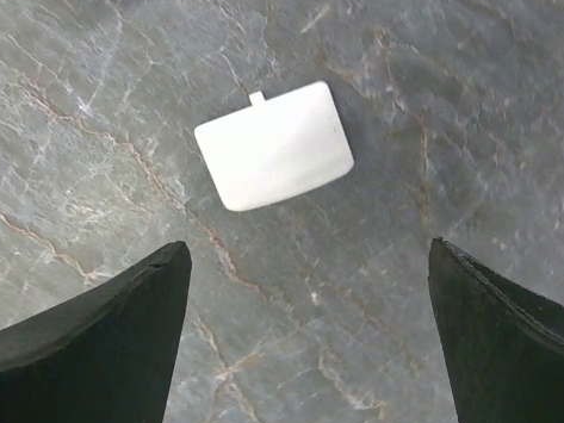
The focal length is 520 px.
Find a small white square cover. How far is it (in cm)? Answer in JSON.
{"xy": [274, 145], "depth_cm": 18.0}
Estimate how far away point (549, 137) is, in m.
0.19
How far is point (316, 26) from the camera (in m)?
0.17
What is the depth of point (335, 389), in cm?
22.5
